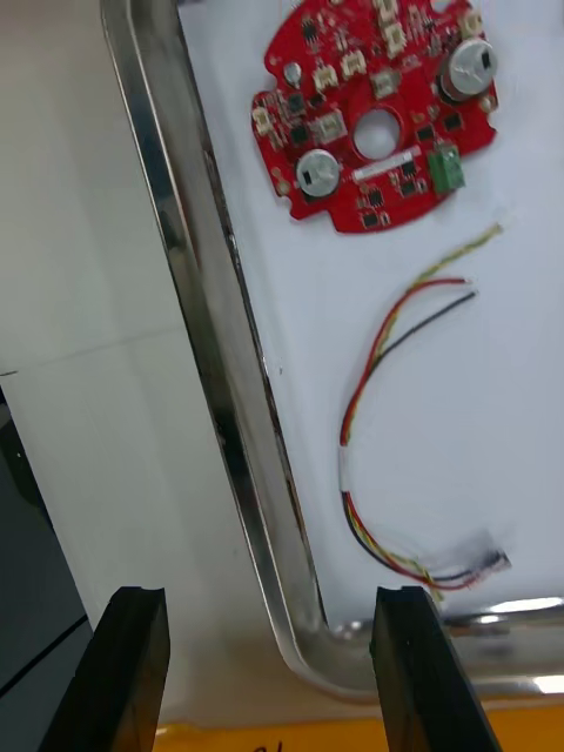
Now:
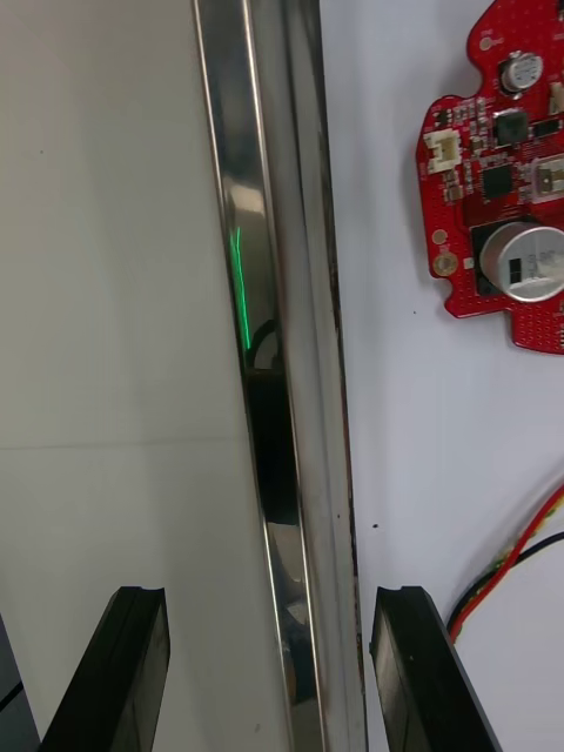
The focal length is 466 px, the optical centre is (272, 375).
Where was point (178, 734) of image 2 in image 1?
[178, 569]
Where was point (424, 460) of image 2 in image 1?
[302, 318]
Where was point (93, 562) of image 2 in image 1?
[103, 440]
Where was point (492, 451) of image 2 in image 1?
[342, 305]
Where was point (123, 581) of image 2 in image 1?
[125, 450]
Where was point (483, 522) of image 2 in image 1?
[347, 355]
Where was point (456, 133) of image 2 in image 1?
[268, 110]
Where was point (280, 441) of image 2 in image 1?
[196, 298]
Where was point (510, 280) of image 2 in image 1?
[306, 184]
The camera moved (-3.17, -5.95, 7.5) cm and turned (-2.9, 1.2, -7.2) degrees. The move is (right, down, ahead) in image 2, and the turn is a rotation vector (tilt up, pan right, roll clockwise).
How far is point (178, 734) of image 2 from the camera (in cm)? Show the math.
Same point in image 1: (178, 569)
Lens distortion: too large to triangulate
Depth by eye ~ 18.8 cm
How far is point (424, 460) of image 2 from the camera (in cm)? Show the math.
Same point in image 1: (302, 318)
Lens distortion: small
Corrected for the turn = (302, 318) rotated by (2.9, -1.2, 7.2) degrees = (301, 298)
Disparity in y = 298 - 460 = -162 px
Pixels from centre = 298 - 375 = -77 px
Depth = (focal length * move down - pixels from centre * move ahead) / disparity = (466 * (-5.95) - (-77) * 7.5) / (-162) = (-2772.7 - (-577.5)) / (-162) = -2195.2 / (-162) = 13.6 cm
